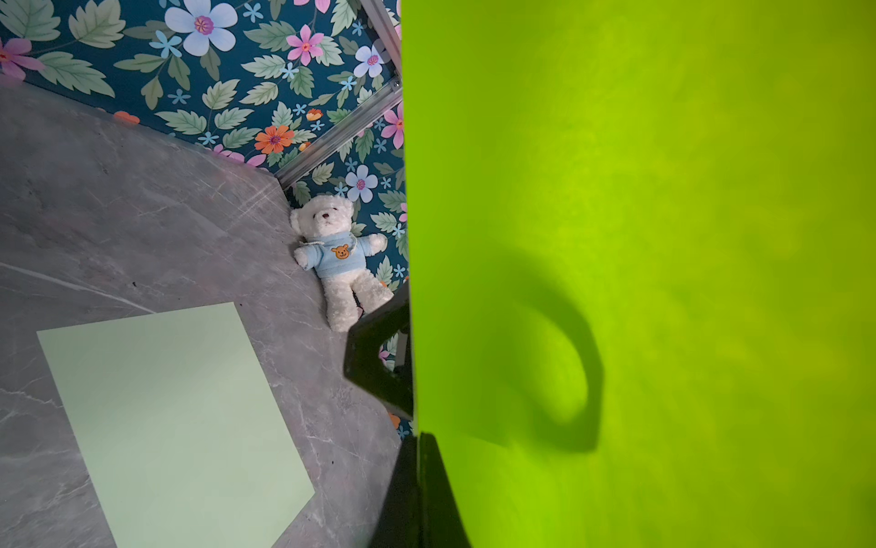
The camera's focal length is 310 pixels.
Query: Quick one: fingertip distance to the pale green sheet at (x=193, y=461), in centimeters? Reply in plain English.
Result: 39.1 cm from the fingertips.
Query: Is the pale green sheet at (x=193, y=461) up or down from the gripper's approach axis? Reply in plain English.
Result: It's down.
